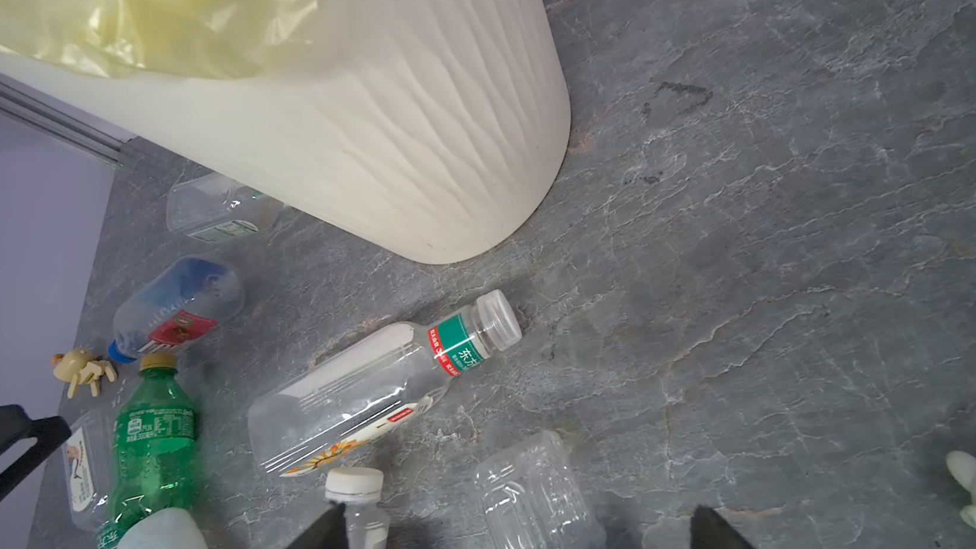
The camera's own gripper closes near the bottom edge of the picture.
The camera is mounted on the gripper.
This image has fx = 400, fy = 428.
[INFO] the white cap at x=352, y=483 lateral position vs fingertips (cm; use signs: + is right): -11
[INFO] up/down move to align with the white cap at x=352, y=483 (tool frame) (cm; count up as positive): -14
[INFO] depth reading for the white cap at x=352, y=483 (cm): 27
